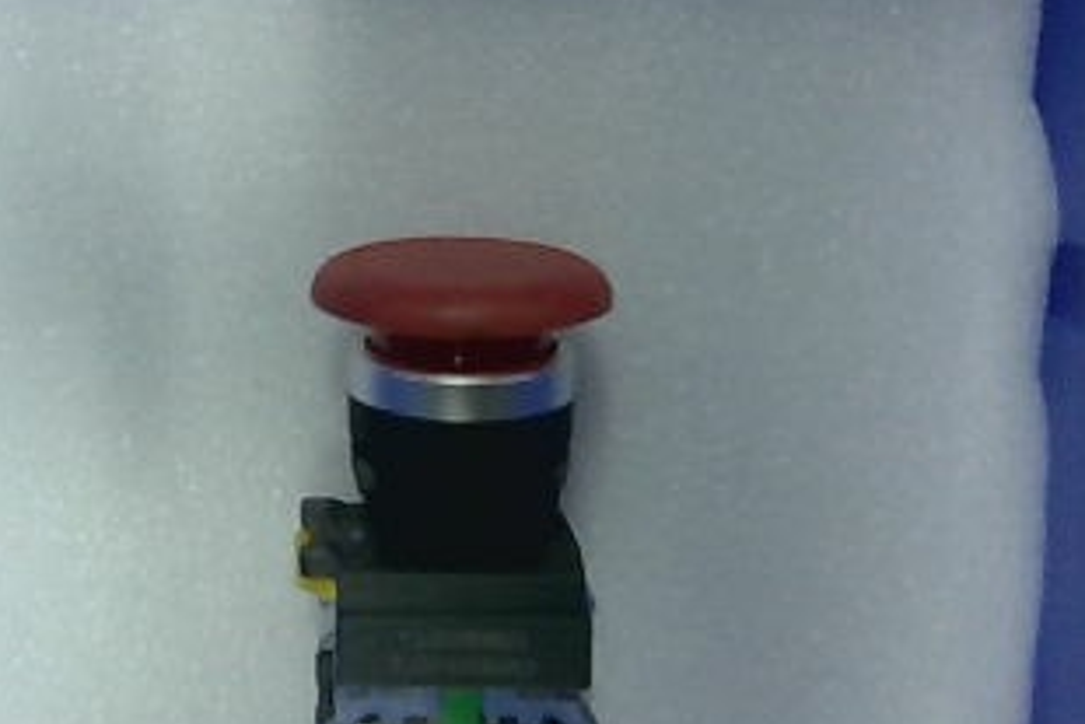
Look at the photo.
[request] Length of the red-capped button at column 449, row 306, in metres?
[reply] 0.035 metres
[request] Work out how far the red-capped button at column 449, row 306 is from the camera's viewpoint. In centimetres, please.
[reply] 19.5 centimetres
